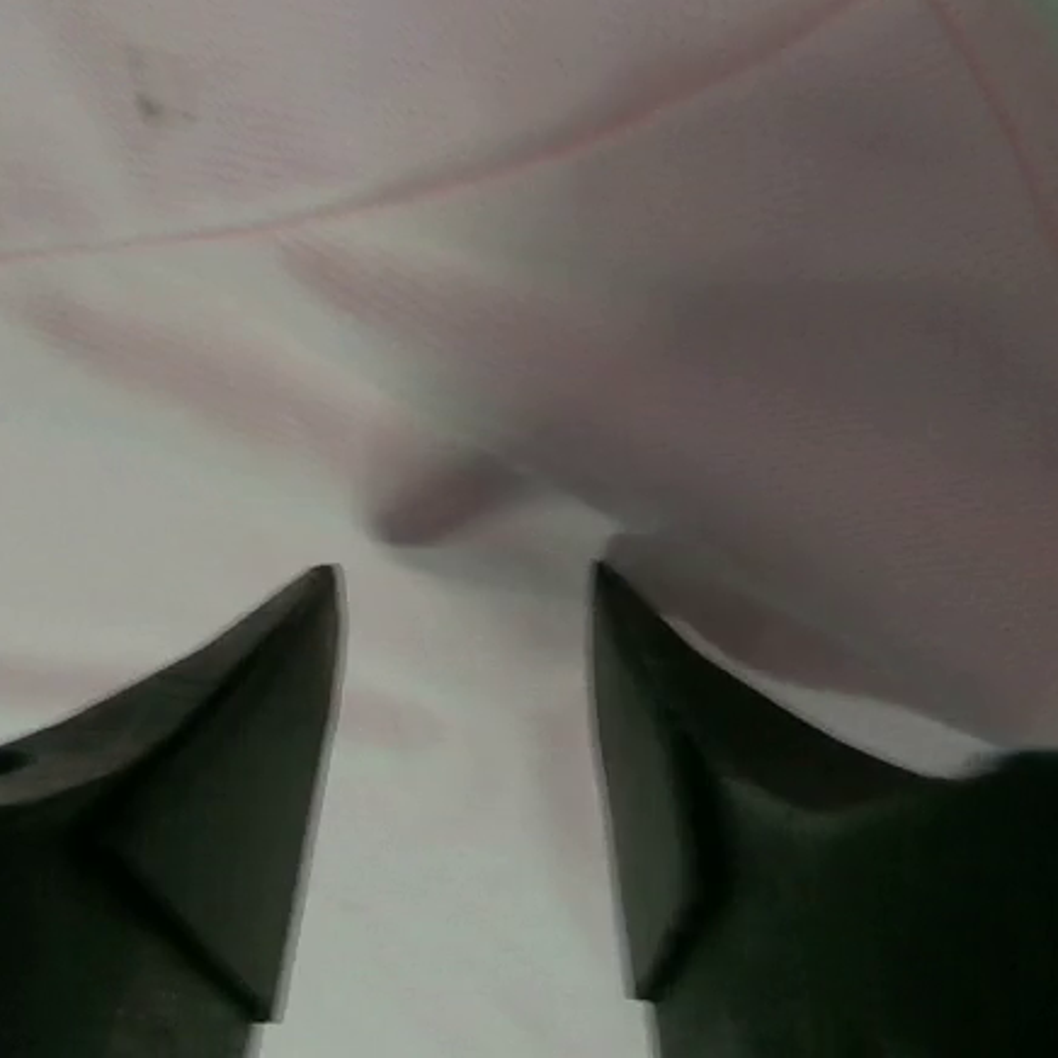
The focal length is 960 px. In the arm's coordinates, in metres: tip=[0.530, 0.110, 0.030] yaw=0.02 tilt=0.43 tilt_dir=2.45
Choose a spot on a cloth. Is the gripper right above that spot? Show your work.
Cloth: at (209, 243)
Spot straight below the gripper: (482, 553)
Gap right in the image ~ -0.041 m
Gap up in the image ~ 0.048 m
Image right, in the arm's axes = (cos(yaw), sin(yaw)) = (cos(0.02), sin(0.02)) = (1.000, 0.020)
Image up, in the arm's axes = (-sin(yaw), cos(yaw)) = (-0.020, 1.000)
Move = gap right * image right + gap up * image up = -0.041 * (1.000, 0.020) + 0.048 * (-0.020, 1.000) = (-0.042, 0.047) m
New position = tip + move = (0.530, 0.110) + (-0.042, 0.047) = (0.488, 0.157) m
Distance to move = sqrt((-0.042)**2 + 0.047**2) = 0.063 m
Lined up (within 0.02 m)? 0.063 >= 0.02, so no
